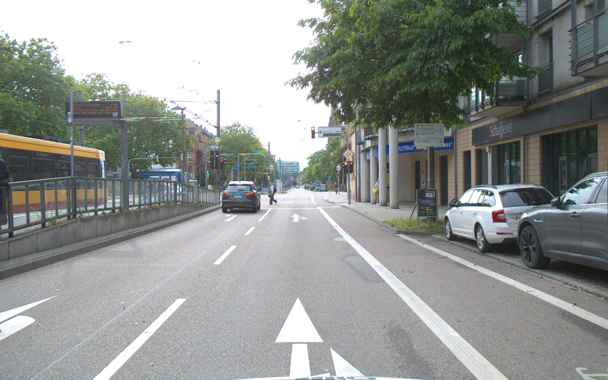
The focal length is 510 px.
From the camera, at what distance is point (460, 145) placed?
1118 inches

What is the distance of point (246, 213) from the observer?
25702 millimetres

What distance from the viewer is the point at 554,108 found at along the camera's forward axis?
58.8 ft

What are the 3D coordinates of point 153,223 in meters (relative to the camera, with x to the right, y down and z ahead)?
(-5.41, 1.21, 17.82)

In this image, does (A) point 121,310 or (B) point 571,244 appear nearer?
(A) point 121,310

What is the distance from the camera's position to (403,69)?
46.6ft

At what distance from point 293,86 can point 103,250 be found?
9.73 metres

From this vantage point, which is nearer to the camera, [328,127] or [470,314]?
[470,314]

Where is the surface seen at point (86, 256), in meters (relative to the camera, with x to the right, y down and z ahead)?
(-4.64, 1.37, 10.64)

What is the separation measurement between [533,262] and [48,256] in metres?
8.98

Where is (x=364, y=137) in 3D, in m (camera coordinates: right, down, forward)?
(3.88, -3.27, 35.50)

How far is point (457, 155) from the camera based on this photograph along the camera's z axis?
1141 inches

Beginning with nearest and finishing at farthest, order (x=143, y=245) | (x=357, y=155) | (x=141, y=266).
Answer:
(x=141, y=266)
(x=143, y=245)
(x=357, y=155)

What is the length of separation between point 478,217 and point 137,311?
835 cm

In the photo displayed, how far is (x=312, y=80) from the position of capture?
17.5m

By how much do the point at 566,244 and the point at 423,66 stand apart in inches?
300

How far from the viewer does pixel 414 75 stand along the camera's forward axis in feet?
48.5

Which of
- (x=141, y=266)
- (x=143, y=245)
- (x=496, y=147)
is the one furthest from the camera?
(x=496, y=147)

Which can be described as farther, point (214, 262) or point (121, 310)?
point (214, 262)

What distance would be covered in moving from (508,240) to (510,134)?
12567 mm

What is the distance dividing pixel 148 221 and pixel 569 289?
541 inches

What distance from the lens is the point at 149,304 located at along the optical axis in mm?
6522

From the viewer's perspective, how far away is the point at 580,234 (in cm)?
796
